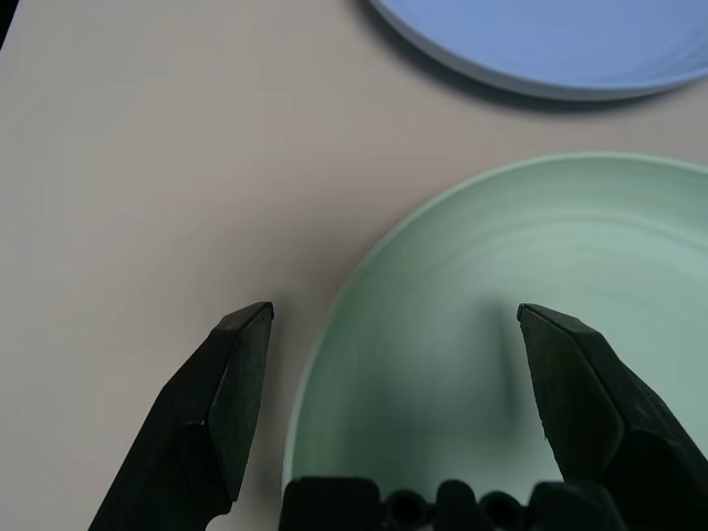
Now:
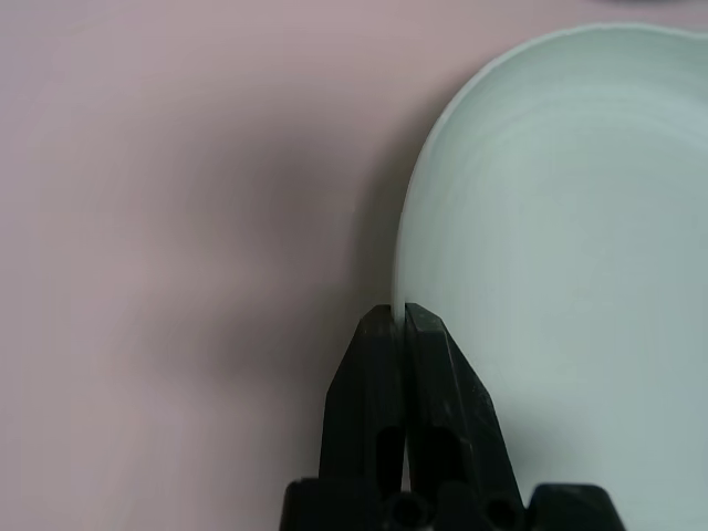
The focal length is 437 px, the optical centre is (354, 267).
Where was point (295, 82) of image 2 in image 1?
[269, 215]
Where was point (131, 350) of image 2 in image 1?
[86, 511]
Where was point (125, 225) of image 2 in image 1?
[95, 369]
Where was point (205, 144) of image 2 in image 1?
[178, 282]
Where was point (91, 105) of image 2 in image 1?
[74, 251]
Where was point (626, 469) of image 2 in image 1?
out of view
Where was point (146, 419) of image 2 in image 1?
out of view
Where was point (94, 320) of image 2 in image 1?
[52, 477]
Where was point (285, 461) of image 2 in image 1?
out of view
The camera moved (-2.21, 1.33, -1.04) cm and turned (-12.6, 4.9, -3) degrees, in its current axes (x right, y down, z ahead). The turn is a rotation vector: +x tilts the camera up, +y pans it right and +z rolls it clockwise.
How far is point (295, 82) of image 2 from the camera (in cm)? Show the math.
Match in image 1: (269, 215)
Lens distortion: small
With the camera's turn undone = (269, 215) rotated by (12.6, -4.9, 3) degrees = (229, 105)
Disparity in x = 229 - 295 = -66 px
Pixels from centre = 229 - 354 = -125 px
Depth = (focal length × move right - pixels from centre × move ahead) / disparity = (437 × (-2.21) - (-125) × (-1.04)) / (-66) = (-965.77 - 130) / (-66) = -1095.77 / (-66) = 16.6 cm
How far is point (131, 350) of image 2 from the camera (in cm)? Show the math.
Match in image 1: (86, 511)
Lens distortion: small
With the camera's turn undone = (86, 511) rotated by (12.6, -4.9, 3) degrees = (49, 393)
Disparity in x = 49 - 131 = -82 px
Pixels from centre = 49 - 354 = -305 px
Depth = (focal length × move right - pixels from centre × move ahead) / disparity = (437 × (-2.21) - (-305) × (-1.04)) / (-82) = (-965.77 - 317.2) / (-82) = -1282.97 / (-82) = 15.6 cm
